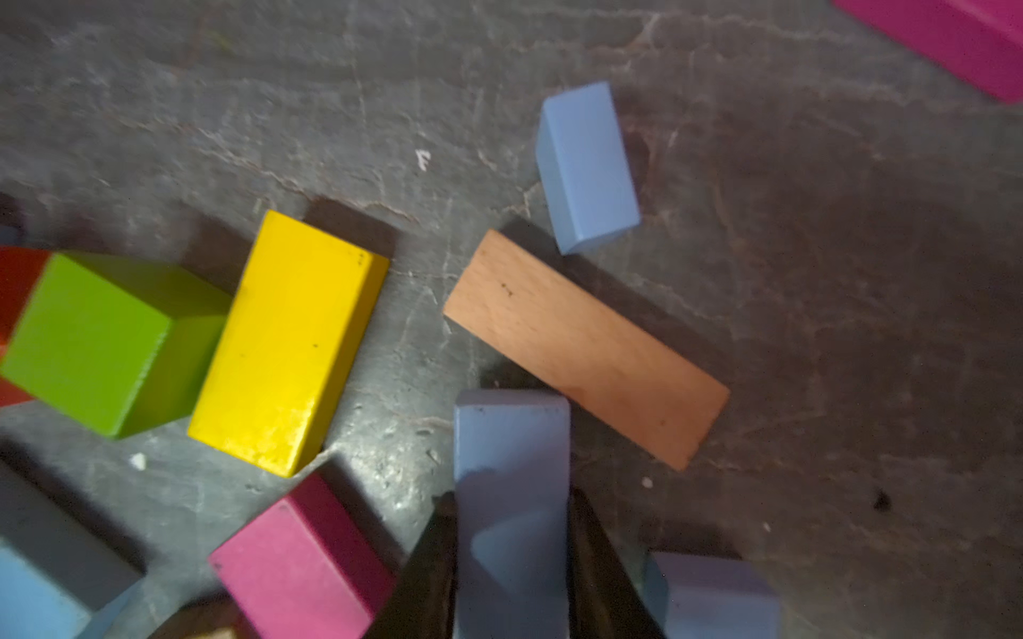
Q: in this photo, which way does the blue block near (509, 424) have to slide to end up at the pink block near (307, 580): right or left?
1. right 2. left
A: 2
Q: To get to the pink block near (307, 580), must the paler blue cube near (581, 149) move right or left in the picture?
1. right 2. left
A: 2
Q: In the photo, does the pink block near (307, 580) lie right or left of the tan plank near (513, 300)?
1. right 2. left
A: 2
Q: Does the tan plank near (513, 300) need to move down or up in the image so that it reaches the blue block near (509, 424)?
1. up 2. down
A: 2
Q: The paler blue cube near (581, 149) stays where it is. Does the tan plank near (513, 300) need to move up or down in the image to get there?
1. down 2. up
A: 2
